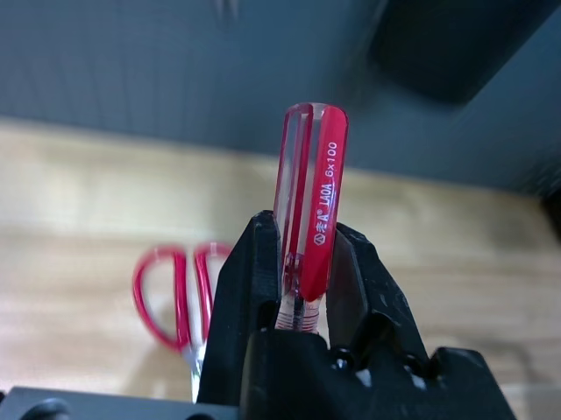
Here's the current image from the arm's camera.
| range to pixel [123, 121] | 305 millimetres |
| small red-handled screwdriver position in the image | [308, 200] |
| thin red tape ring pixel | no thin red tape ring in this image |
